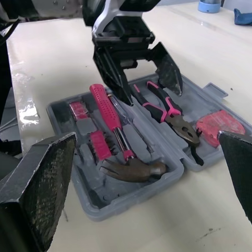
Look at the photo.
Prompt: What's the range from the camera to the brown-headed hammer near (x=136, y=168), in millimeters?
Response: about 228 mm

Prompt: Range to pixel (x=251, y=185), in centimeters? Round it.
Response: about 8 cm

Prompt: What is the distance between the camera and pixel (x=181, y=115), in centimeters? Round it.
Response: about 30 cm

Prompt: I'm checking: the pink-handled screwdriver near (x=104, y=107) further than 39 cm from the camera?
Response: no

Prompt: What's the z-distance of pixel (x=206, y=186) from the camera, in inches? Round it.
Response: about 9 in

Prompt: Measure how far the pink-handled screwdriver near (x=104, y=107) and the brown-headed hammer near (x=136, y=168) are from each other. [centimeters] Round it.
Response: about 11 cm

